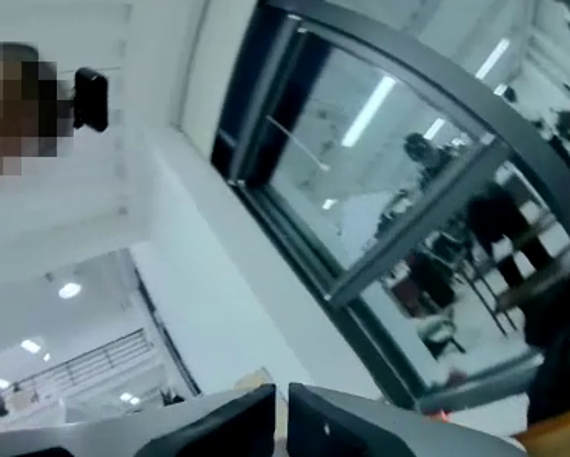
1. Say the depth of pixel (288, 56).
roughly 85.6 cm
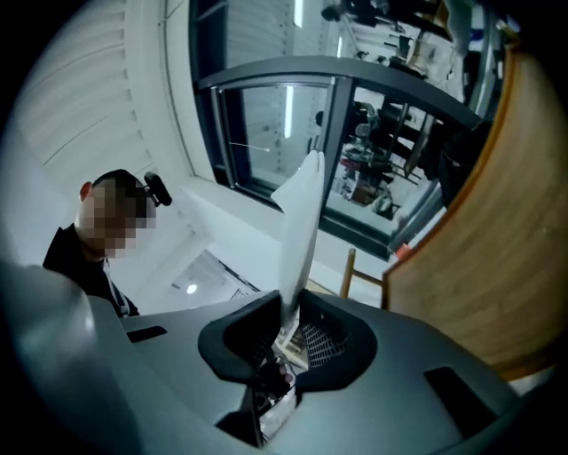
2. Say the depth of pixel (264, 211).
roughly 104.3 cm
